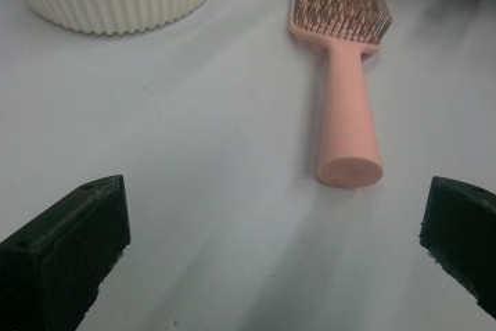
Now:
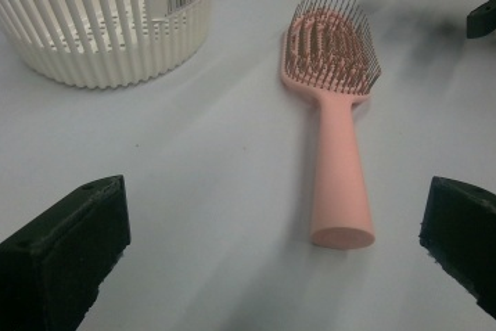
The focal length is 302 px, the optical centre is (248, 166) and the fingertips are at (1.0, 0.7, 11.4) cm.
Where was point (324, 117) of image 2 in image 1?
[333, 64]
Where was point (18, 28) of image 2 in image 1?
out of view
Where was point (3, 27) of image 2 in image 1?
out of view
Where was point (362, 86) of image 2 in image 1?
[372, 36]
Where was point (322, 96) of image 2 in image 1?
[331, 43]
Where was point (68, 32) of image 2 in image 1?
out of view
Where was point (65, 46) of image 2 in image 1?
out of view
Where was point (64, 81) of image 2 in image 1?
[71, 26]
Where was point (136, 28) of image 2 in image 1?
out of view
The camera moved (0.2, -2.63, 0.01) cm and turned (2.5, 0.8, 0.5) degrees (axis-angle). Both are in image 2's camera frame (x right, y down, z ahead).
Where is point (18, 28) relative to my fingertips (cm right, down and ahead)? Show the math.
Match in image 1: out of view, so can't triangulate
Depth ≈ 17.2 cm
Right of the camera ≈ -13.2 cm
Down from the camera ≈ -8.0 cm
Offset = (right, down, depth) - fingertips = (-13.2, -8.0, 17.2) - (1.0, 0.7, 11.4) = (-14.2, -8.7, 5.8) cm
Would the fingertips close on that exact spot? no
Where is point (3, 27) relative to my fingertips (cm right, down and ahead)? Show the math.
Match in image 1: out of view, so can't triangulate
Depth ≈ 18.0 cm
Right of the camera ≈ -14.8 cm
Down from the camera ≈ -8.4 cm
Offset = (right, down, depth) - fingertips = (-14.8, -8.4, 18.0) - (1.0, 0.7, 11.4) = (-15.8, -9.1, 6.6) cm
Would the fingertips close on that exact spot? no
